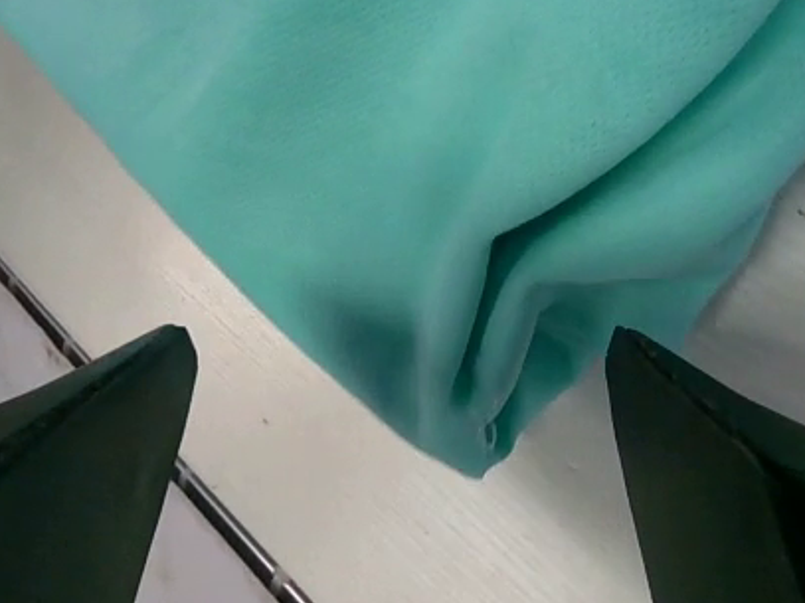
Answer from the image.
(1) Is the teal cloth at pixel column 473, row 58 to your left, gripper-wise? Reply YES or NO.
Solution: NO
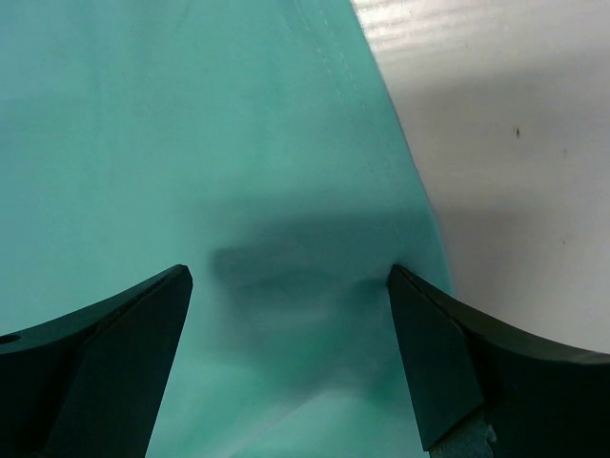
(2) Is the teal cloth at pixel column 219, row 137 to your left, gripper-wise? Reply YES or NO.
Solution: YES
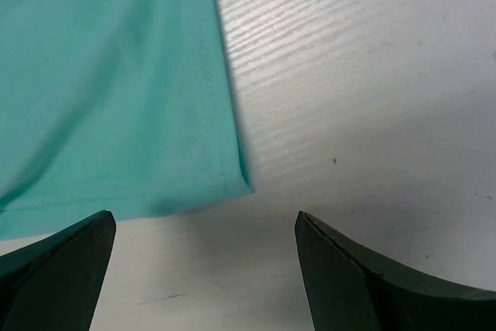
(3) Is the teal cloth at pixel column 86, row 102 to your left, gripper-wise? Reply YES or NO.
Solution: YES
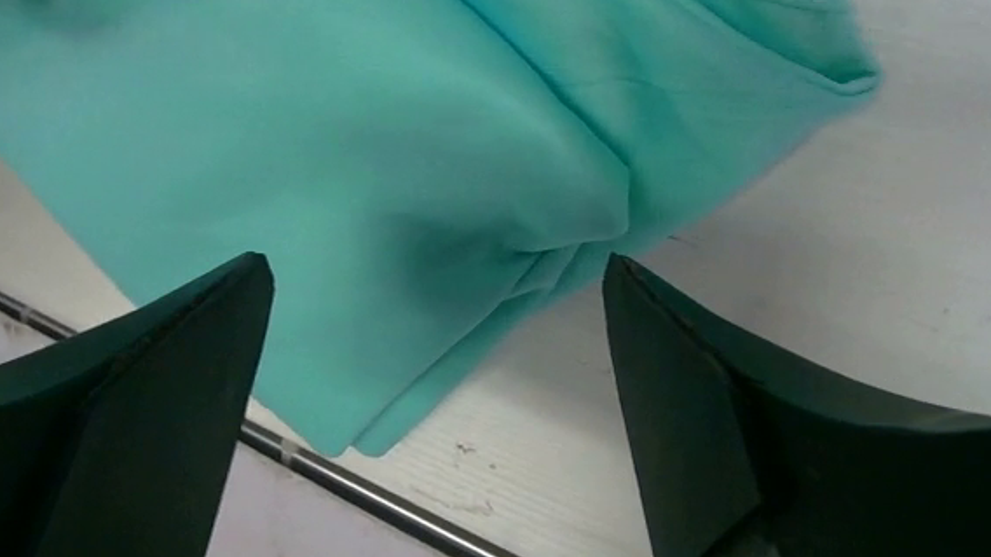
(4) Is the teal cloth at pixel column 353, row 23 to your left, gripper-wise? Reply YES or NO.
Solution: YES
